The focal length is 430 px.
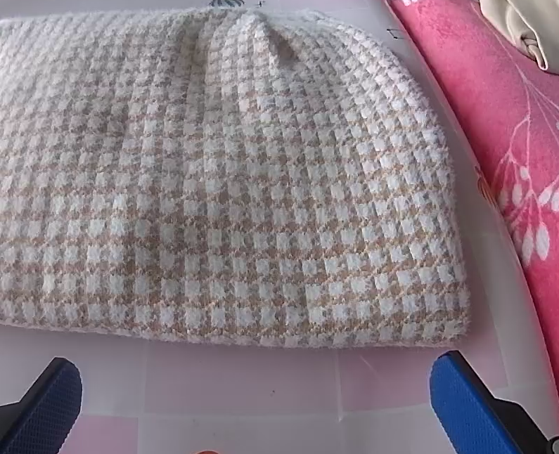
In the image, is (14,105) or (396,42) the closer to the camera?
(14,105)

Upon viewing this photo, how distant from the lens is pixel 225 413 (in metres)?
0.194

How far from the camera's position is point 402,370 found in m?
0.217

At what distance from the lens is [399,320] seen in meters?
0.204

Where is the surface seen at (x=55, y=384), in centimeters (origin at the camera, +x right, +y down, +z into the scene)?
(-5.3, 3.8, 8.8)

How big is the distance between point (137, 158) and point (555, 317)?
0.916 ft

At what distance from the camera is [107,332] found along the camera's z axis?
0.647 ft

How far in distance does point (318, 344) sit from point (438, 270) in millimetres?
74

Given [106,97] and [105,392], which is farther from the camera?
[106,97]

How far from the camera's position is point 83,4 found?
0.453 meters

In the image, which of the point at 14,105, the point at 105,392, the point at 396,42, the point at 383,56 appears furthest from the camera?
the point at 396,42

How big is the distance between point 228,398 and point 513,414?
0.151 metres

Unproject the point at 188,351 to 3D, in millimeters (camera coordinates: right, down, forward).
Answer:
(-46, 63, 209)

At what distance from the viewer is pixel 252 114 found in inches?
10.13

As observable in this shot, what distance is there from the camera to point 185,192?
0.217m

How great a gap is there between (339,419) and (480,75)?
0.339 metres

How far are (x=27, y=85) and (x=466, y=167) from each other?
31.4 cm

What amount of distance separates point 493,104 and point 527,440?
35.1 cm

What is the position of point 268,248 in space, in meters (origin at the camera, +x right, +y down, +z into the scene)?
(-0.005, 0.011, 0.217)

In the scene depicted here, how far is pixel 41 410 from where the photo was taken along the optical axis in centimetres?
7.9

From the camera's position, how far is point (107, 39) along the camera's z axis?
0.272m

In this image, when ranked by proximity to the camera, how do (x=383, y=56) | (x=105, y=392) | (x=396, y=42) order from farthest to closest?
(x=396, y=42) > (x=383, y=56) > (x=105, y=392)

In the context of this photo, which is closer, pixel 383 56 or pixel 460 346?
pixel 460 346
